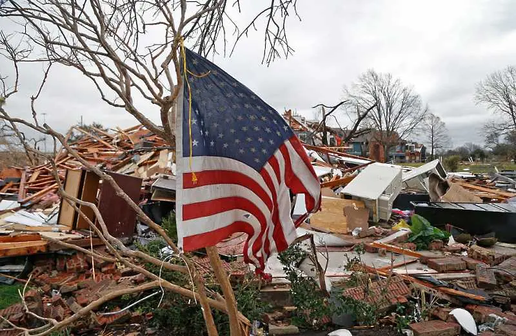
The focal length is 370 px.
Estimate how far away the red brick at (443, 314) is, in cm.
469.9
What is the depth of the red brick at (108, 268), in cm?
668.8
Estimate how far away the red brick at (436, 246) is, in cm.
749.6
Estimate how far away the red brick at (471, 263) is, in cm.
629.3
